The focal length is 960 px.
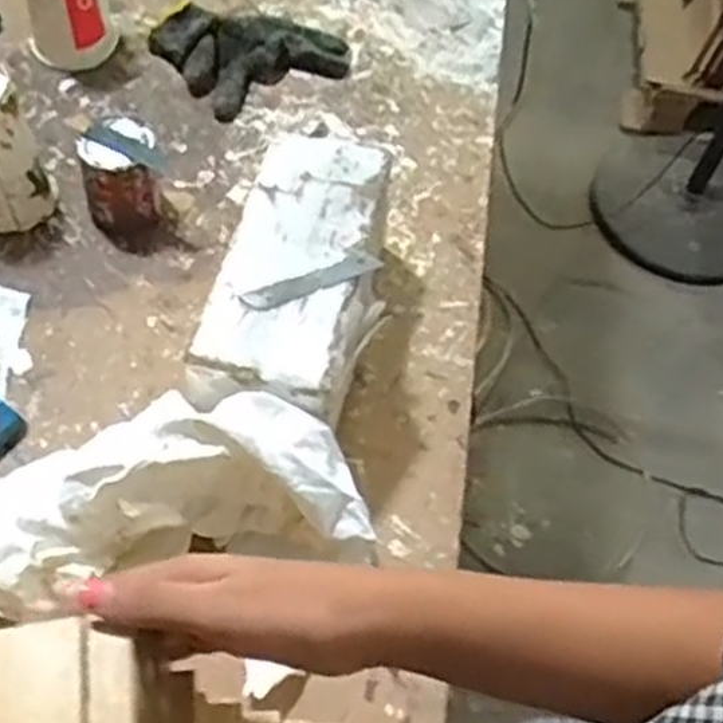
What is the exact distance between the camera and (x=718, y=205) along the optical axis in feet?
7.037

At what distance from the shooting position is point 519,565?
1556 mm

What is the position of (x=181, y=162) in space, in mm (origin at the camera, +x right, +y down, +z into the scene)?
(-165, -181, 877)

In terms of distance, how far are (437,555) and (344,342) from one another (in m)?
0.165

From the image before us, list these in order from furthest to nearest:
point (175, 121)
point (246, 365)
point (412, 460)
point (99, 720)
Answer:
point (175, 121), point (412, 460), point (246, 365), point (99, 720)

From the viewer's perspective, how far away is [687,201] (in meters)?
2.156

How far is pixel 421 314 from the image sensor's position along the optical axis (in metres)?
0.790

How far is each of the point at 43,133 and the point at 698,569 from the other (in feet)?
4.076

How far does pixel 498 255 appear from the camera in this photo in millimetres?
1871

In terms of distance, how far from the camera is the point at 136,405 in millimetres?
723

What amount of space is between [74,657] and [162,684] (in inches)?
3.16

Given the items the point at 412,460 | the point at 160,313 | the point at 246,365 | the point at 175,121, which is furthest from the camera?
the point at 175,121

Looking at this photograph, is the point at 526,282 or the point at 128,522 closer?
the point at 128,522

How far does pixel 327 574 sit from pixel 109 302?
44.4cm

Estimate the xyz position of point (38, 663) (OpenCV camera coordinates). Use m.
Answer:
(-0.137, 0.128, 0.389)

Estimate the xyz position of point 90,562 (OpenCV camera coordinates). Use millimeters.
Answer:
(-184, 137, 632)

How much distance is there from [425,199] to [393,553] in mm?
344

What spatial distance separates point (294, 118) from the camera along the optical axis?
922 mm

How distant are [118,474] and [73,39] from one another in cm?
53.7

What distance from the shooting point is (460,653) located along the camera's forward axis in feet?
1.377

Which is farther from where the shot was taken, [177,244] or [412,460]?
[177,244]

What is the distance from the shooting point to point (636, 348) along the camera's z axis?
6.354 ft

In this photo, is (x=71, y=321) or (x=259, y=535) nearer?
(x=259, y=535)
